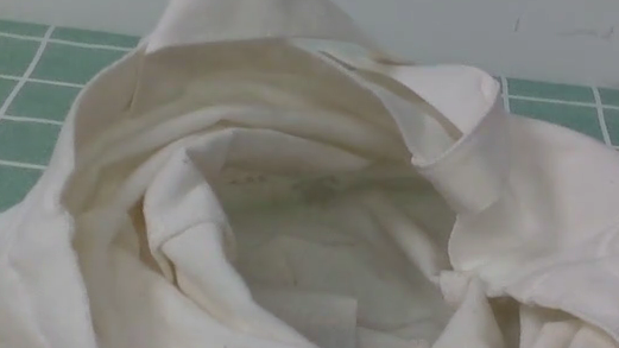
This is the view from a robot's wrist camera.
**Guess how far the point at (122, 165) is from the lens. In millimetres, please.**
Estimated at 339 mm.

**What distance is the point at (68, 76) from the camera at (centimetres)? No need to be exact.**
53 cm, roughly.

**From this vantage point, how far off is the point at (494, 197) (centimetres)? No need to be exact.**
About 35 cm from the camera.

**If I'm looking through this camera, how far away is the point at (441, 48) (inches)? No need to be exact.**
Maybe 22 in.

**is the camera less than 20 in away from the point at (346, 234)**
yes

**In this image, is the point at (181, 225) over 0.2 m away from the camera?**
yes

